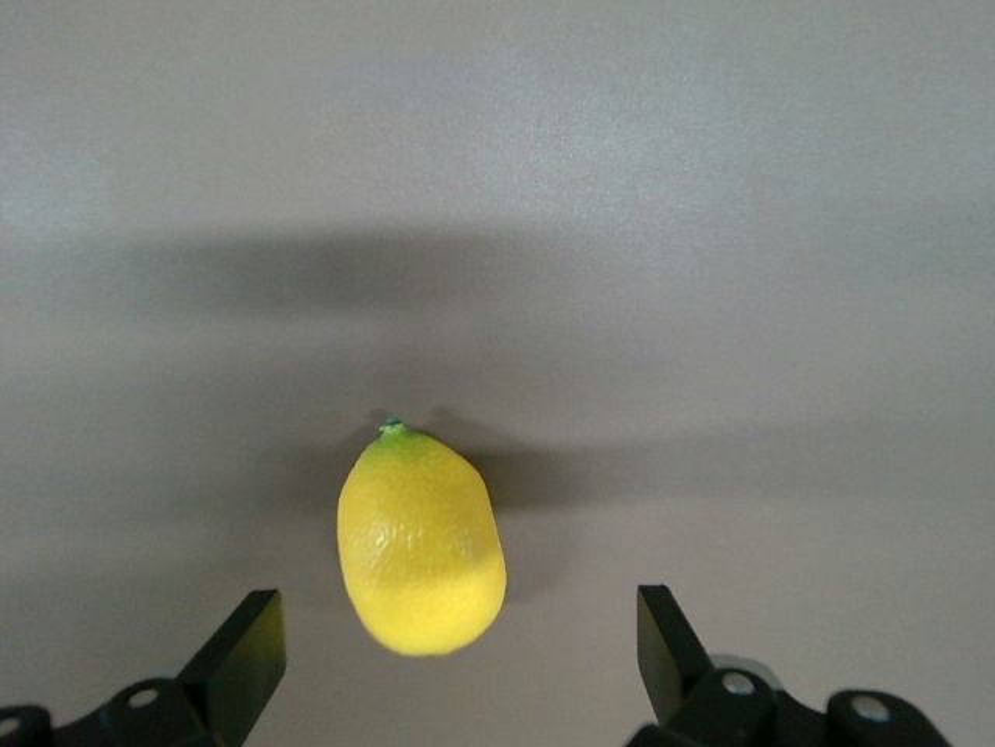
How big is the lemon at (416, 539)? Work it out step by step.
True span ≈ 8.8 cm
Endpoints: (389, 421), (443, 652)
Apparent span = √((443 - 389)² + (652 - 421)²) = 237 px
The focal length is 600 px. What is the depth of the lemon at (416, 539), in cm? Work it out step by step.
Depth = focal length · true span / apparent span = 600 · 8.8 / 237 = 22.3 cm
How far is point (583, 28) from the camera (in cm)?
21.3
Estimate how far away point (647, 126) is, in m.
0.222
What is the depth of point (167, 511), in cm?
26.1
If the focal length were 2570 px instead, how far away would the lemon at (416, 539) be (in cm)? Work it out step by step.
Depth = focal length · true span / apparent span = 2570 · 8.8 / 237 = 95.4 cm
